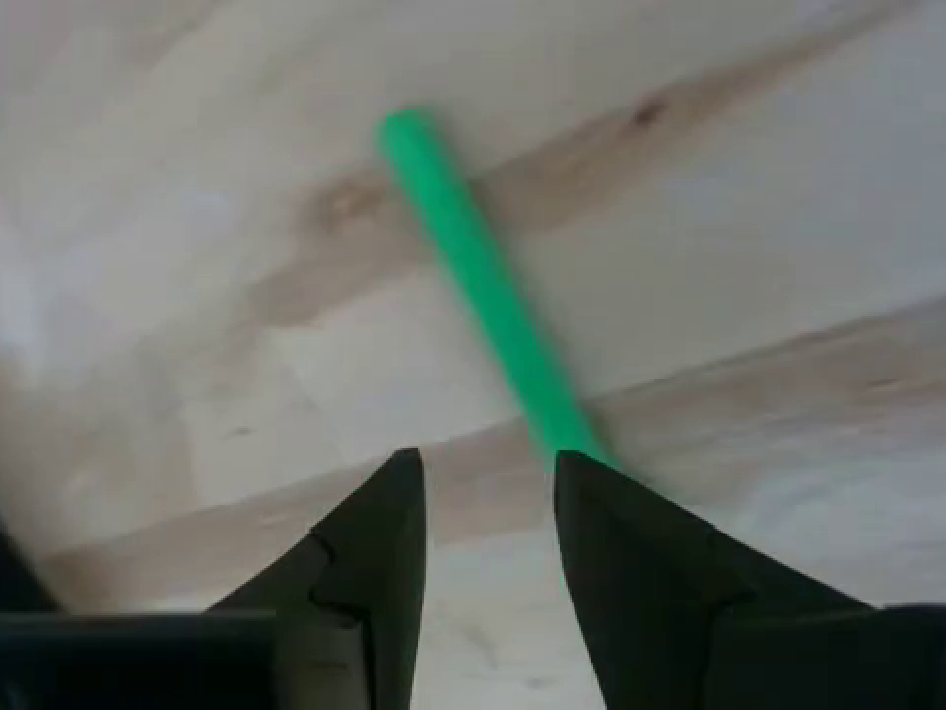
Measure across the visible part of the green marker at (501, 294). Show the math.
Real size ≈ 1.1 cm
Edges: (471, 311), (519, 285)
Size in pixels = √((519 − 471)² + (311 − 285)²) = 55 px
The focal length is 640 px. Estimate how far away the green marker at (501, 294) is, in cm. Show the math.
Distance = focal length × real size / size in pixels = 640 × 1.1 / 55 = 12.8 cm
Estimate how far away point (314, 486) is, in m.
0.155
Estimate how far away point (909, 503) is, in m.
0.121
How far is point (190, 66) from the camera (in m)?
0.118
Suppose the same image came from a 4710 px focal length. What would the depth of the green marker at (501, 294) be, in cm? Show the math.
Distance = focal length × real size / size in pixels = 4710 × 1.1 / 55 = 94.2 cm
